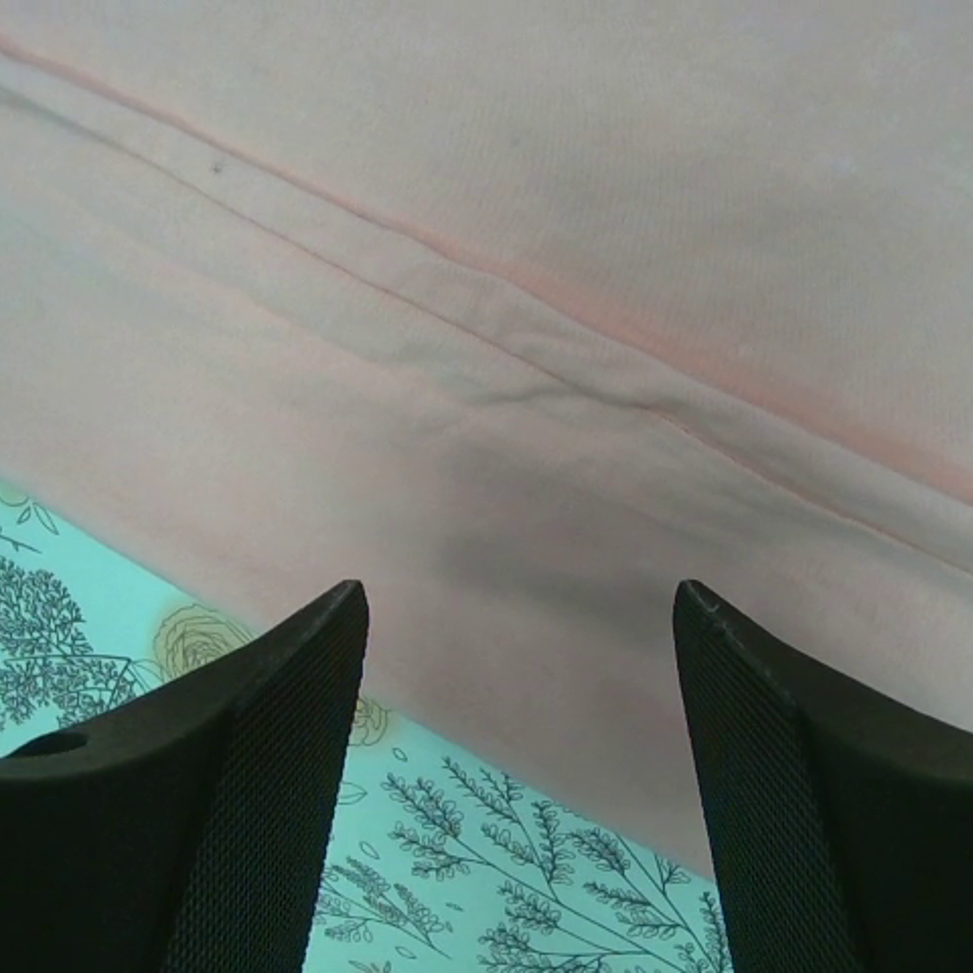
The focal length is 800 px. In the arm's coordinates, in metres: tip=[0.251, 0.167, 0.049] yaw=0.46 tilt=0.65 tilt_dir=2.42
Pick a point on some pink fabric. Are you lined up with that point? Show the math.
Pink fabric: pixel (521, 315)
Going straight down, the gripper lands at: (565, 536)
Gap right in the picture ≈ -0.010 m
Gap up in the picture ≈ 0.050 m
Picture right, in the arm's axes = (cos(yaw), sin(yaw)) = (cos(0.46), sin(0.46)) = (0.896, 0.444)
Picture up, in the arm's axes = (-sin(yaw), cos(yaw)) = (-0.444, 0.896)
Move = gap right * picture right + gap up * picture up = -0.010 * (0.896, 0.444) + 0.050 * (-0.444, 0.896) = (-0.031, 0.040) m
New position = tip + move = (0.251, 0.167) + (-0.031, 0.040) = (0.220, 0.207) m
Length of the move = sqrt((-0.031)^2 + 0.040^2) = 0.051 m
Lined up (within 0.02 m)? 0.051 >= 0.02, so no
